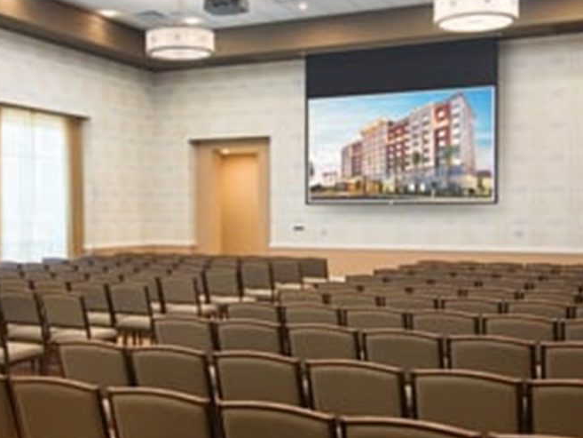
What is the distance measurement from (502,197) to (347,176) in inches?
112

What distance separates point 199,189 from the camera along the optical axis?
1639cm

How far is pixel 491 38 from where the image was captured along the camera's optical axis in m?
13.5

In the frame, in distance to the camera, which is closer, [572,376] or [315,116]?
[572,376]

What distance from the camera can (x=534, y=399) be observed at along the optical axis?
3352mm

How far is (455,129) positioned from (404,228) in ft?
6.85

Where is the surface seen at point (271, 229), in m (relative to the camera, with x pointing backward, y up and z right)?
(-15.70, -0.22, -0.42)

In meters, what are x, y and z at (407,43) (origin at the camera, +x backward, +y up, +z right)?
(-13.74, 3.13, 2.07)

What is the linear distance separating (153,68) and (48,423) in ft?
45.1

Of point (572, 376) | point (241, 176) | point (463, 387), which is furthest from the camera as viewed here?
point (241, 176)

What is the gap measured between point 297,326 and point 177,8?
9426mm

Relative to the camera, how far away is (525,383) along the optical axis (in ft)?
11.1

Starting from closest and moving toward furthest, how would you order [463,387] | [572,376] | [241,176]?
1. [463,387]
2. [572,376]
3. [241,176]

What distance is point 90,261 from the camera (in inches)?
466

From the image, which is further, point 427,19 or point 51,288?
point 427,19

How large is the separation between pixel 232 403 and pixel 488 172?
36.8 ft

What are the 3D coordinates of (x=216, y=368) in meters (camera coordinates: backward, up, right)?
(-4.02, -0.78, -0.39)

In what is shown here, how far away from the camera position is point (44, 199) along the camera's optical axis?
45.6 ft

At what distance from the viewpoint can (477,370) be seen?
14.8 ft

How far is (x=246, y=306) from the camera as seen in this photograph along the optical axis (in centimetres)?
615

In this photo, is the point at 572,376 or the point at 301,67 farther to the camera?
the point at 301,67

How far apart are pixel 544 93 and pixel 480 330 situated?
30.0 ft

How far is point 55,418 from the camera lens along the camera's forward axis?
10.7 feet
